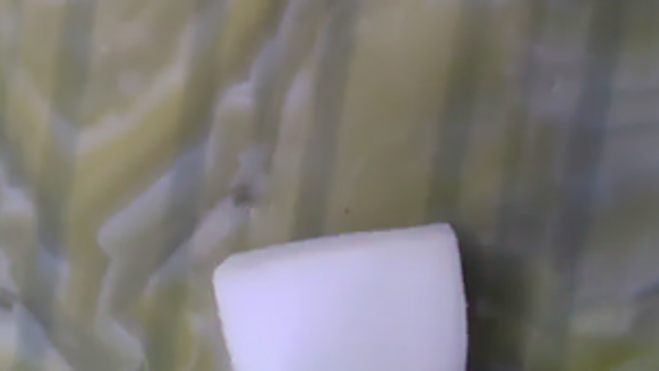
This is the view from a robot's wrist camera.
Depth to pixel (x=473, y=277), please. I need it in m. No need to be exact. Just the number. 0.30
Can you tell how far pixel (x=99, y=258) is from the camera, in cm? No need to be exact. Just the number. 31
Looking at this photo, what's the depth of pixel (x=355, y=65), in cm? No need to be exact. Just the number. 29
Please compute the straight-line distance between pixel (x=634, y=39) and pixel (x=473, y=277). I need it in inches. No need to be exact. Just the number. 3
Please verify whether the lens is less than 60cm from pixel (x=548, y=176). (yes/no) yes
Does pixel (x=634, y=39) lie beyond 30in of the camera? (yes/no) no
